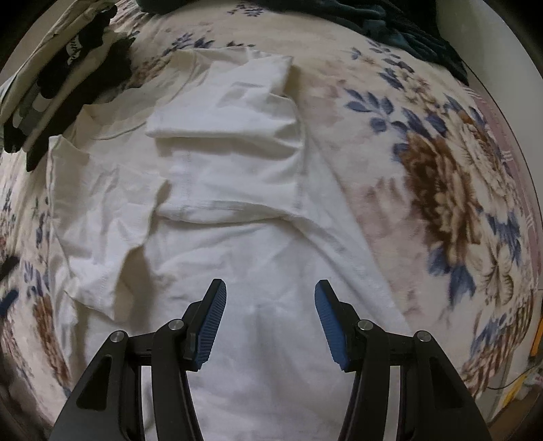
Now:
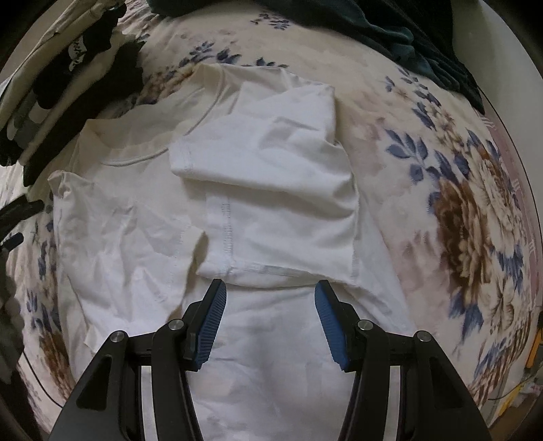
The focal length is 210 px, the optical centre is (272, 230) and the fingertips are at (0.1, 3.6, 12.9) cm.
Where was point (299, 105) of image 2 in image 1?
[254, 71]
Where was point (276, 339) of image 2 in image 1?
[225, 276]
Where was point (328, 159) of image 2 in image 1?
[273, 108]
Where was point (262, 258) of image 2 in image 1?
[212, 195]
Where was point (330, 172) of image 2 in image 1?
[275, 118]
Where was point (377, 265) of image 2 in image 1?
[327, 200]
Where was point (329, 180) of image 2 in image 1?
[272, 123]
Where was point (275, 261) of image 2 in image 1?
[222, 196]
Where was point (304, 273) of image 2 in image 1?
[247, 205]
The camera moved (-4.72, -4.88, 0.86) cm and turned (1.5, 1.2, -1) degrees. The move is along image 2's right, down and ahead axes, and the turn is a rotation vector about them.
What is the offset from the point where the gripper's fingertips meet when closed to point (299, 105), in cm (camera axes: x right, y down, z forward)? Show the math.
Same point in image 1: (254, 71)
Lens distortion: too large to triangulate
Depth ≈ 18.0 cm
Right of the camera ≈ 2.6 cm
Down from the camera ≈ -12.4 cm
From the fingertips = (right, down, depth) − fingertips = (2.6, -12.4, 18.0) − (0.1, 3.6, 12.9) = (2.5, -16.0, 5.1) cm
Between the fingers? no
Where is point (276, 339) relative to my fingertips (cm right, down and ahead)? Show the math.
Same point in image 1: (225, 276)
Lens distortion: too large to triangulate
Depth ≈ 15.7 cm
Right of the camera ≈ 0.3 cm
Down from the camera ≈ 9.0 cm
From the fingertips = (right, down, depth) − fingertips = (0.3, 9.0, 15.7) − (0.1, 3.6, 12.9) = (0.2, 5.4, 2.8) cm
Between the fingers? no
